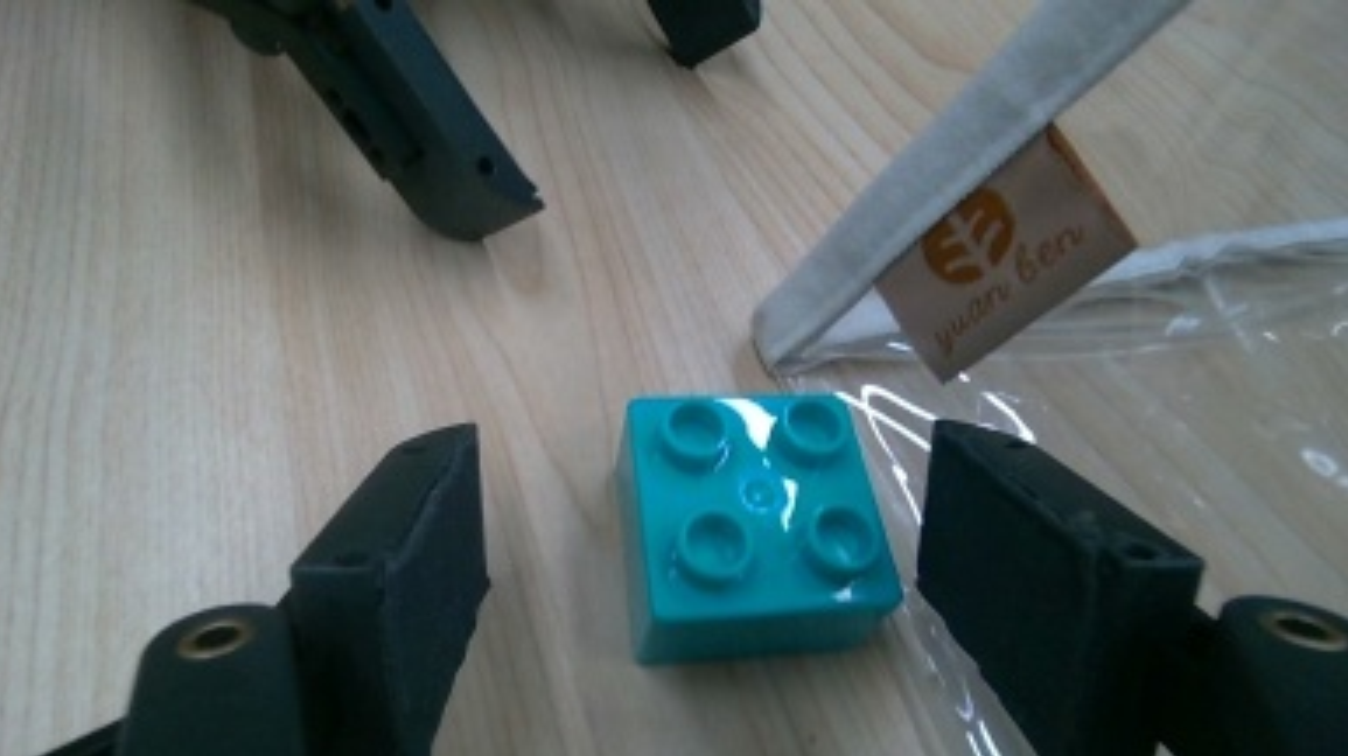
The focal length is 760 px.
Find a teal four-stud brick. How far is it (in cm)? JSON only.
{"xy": [754, 523], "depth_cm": 9.6}
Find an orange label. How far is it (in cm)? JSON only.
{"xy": [999, 246], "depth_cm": 9.6}
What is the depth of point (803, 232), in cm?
15.7
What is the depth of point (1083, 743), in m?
0.07
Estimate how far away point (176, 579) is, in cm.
10.2
